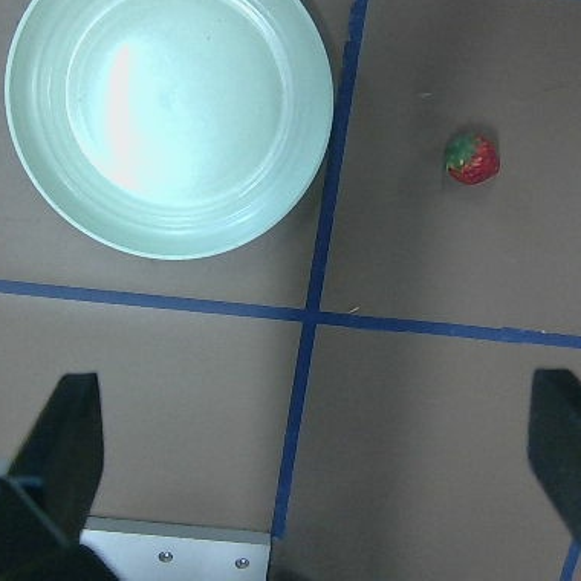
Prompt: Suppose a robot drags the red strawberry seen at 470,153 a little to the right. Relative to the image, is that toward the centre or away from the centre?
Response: away from the centre

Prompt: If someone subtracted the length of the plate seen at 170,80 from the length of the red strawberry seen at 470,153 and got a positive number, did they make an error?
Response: yes

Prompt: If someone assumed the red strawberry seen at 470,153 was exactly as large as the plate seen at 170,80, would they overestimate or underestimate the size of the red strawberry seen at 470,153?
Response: overestimate

